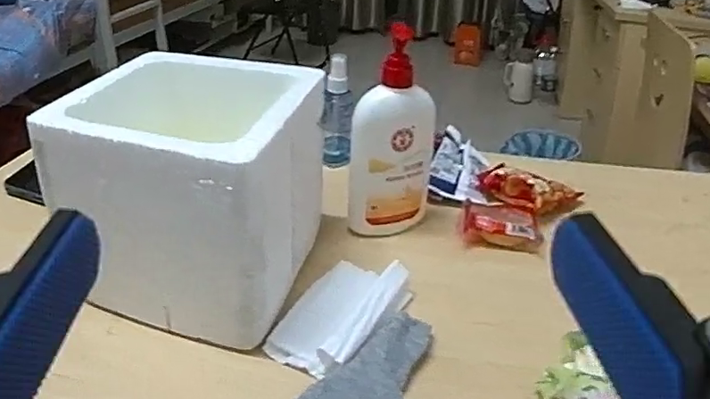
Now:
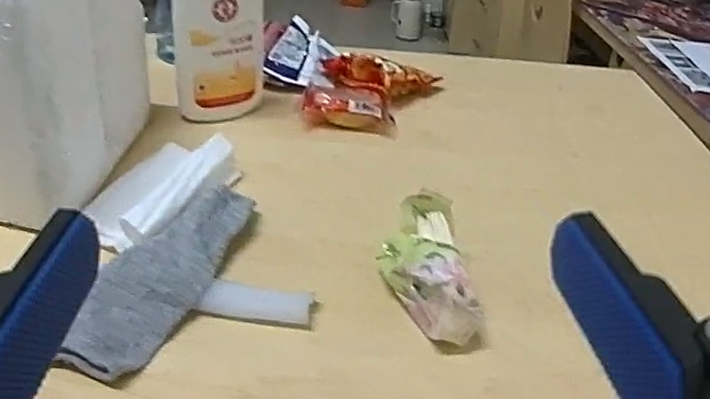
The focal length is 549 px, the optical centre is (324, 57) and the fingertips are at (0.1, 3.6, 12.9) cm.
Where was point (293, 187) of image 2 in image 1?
[459, 309]
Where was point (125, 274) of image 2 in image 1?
out of view
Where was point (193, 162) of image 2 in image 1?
[376, 291]
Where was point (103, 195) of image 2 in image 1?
[291, 316]
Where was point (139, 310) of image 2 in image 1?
out of view
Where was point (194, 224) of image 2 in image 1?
[384, 352]
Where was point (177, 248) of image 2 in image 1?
[371, 375]
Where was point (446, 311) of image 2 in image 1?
out of view
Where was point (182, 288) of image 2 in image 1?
out of view
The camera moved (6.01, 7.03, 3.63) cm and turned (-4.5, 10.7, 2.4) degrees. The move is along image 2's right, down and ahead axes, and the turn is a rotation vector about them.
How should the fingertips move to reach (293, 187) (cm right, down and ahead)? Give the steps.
In image 1: (459, 309)
Lens distortion: too large to triangulate
Depth by eye ≈ 37.7 cm
Right of the camera ≈ -2.1 cm
Down from the camera ≈ 9.1 cm
Offset = (right, down, depth) - fingertips = (-2.1, 9.1, 37.7) - (0.1, 3.6, 12.9) = (-2.2, 5.5, 24.8) cm
If I closed now, would that point be between the fingertips? no
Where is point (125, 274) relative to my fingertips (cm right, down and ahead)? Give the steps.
In image 1: out of view, so can't triangulate
Depth by eye ≈ 25.8 cm
Right of the camera ≈ -10.4 cm
Down from the camera ≈ 11.4 cm
Offset = (right, down, depth) - fingertips = (-10.4, 11.4, 25.8) - (0.1, 3.6, 12.9) = (-10.5, 7.8, 12.9) cm
If I closed now, would that point be between the fingertips? no
